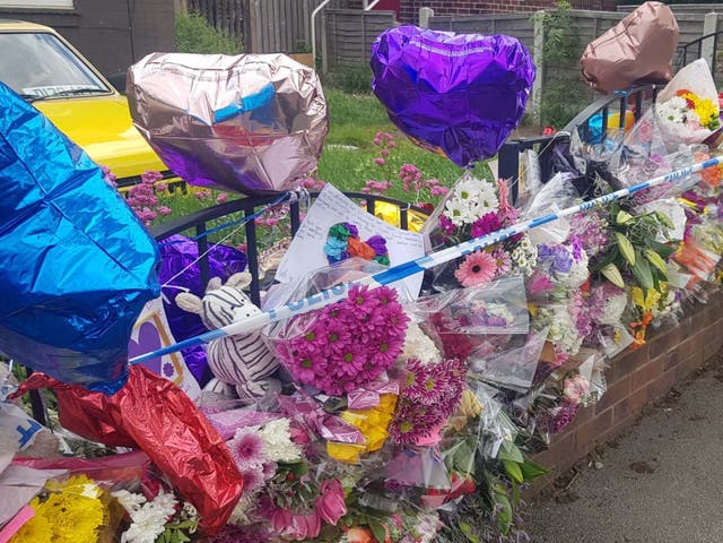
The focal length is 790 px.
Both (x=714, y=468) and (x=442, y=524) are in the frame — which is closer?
(x=442, y=524)

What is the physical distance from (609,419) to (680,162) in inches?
45.3

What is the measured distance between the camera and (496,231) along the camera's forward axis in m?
2.50

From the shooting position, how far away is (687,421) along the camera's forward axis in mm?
3650

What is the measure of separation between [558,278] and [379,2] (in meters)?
12.7

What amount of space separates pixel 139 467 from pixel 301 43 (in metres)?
13.5

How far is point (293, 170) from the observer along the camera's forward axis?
6.68ft

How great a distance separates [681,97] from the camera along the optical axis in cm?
376

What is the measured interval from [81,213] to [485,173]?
250cm

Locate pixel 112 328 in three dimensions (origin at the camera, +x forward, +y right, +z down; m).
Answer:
(1.27, -0.40, 0.09)

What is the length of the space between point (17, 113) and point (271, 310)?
2.97 ft

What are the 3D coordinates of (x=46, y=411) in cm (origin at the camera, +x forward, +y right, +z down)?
(206, -82, 36)

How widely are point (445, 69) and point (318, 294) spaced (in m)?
0.77

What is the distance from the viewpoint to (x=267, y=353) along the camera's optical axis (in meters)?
2.06

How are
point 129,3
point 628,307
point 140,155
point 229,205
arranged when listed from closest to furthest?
point 229,205 < point 628,307 < point 140,155 < point 129,3

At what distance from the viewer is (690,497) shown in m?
3.08

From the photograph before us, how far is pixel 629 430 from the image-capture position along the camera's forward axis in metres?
3.54

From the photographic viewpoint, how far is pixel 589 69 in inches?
145

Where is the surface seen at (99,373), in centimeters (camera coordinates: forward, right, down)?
(136, -45, 18)

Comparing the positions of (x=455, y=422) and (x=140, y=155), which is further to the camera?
(x=140, y=155)

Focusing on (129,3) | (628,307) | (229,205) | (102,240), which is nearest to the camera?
(102,240)

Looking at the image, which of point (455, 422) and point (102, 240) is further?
point (455, 422)

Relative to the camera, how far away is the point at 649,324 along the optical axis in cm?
339
